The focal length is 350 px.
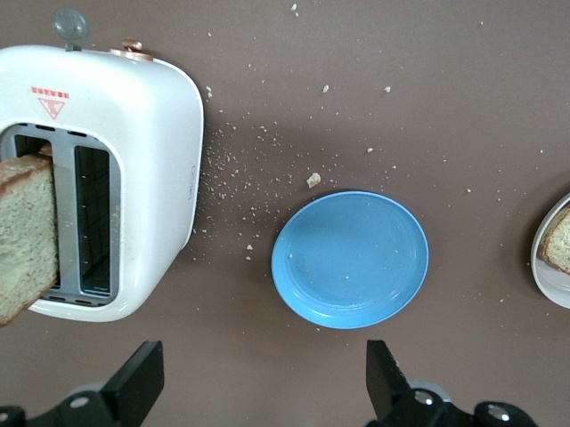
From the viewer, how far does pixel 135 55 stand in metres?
0.31

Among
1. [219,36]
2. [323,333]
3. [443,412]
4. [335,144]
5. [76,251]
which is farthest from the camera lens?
[323,333]

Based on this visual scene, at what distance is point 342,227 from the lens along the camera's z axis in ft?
1.42

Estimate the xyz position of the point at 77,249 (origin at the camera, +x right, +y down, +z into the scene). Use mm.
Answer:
(-171, 26, 278)

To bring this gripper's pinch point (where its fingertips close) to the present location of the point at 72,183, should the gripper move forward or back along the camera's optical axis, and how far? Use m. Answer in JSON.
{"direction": "forward", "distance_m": 0.093}

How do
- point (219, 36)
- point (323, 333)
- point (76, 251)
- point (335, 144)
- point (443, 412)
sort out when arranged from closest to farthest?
point (443, 412), point (76, 251), point (219, 36), point (335, 144), point (323, 333)

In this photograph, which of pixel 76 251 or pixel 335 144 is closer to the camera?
pixel 76 251

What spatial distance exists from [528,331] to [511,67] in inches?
14.76

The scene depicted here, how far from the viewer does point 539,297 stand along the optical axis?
483 mm

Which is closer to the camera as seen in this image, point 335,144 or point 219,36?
point 219,36

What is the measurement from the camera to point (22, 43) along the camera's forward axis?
0.36 metres

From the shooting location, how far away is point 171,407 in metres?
0.57

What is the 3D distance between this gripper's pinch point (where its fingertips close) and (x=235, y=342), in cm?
37.6

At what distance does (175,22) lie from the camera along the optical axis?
0.35 meters

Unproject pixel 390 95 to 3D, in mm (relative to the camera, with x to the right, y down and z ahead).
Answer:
(114, -135, 382)

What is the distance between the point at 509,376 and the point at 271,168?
1.632 ft

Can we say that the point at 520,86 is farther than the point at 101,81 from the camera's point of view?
Yes

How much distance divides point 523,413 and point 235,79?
36.8 centimetres

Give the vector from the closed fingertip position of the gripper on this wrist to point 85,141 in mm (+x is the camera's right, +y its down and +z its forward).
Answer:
(-135, -116, 80)

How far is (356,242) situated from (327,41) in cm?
23.7

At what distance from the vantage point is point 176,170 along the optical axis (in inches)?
12.28

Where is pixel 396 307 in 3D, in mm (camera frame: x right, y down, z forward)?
(146, 121, 461)

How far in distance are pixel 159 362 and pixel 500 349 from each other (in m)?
0.55

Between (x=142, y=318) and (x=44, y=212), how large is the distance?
0.933ft

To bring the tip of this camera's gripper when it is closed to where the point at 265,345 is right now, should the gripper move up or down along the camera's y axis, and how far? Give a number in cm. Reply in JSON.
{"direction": "down", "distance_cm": 13.0}

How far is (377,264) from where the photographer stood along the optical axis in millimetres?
454

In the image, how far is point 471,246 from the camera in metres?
0.45
